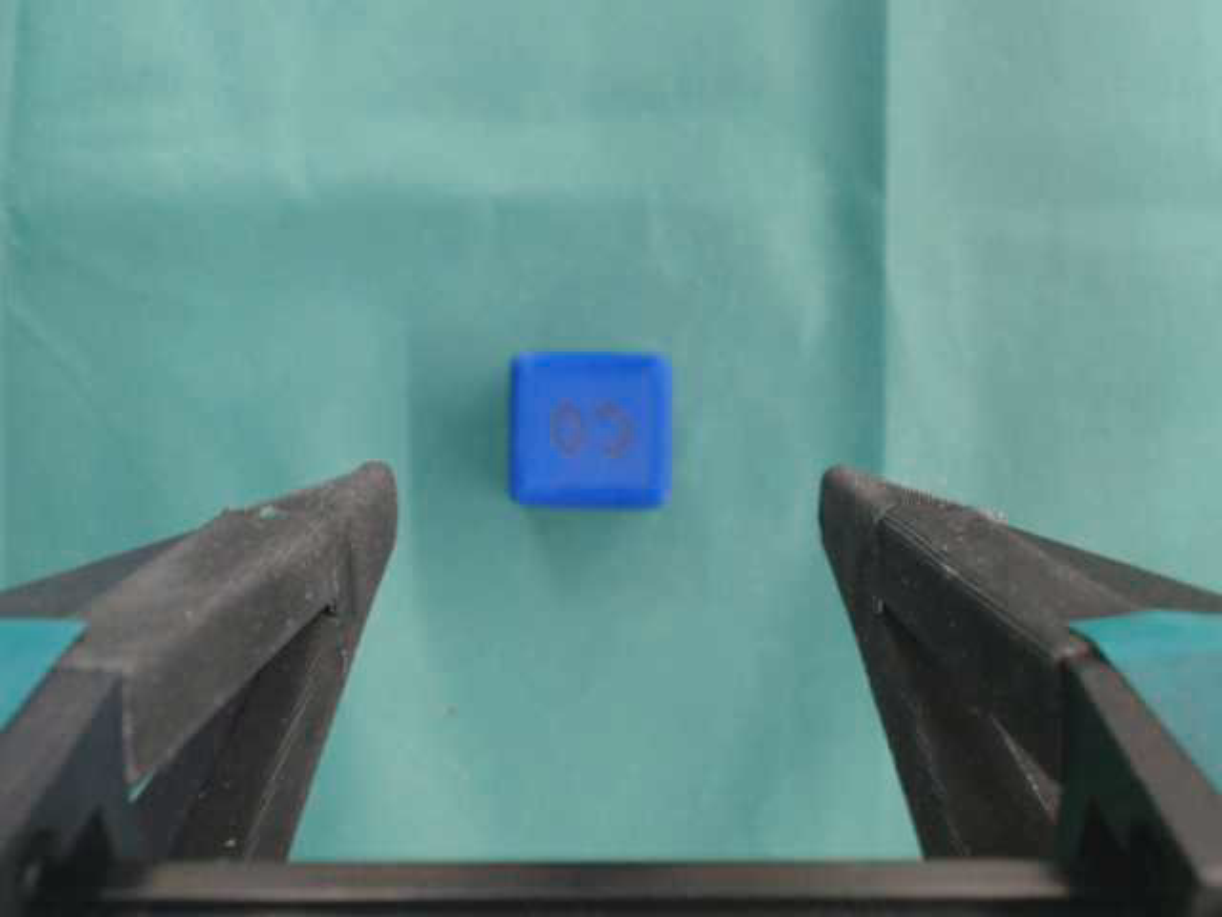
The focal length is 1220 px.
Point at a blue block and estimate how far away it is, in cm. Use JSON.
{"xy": [589, 430], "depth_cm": 30.1}
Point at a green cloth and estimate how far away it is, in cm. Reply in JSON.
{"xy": [289, 230], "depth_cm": 34.2}
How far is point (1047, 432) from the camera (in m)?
0.346
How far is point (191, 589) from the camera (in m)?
0.108
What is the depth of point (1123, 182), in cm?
34.7
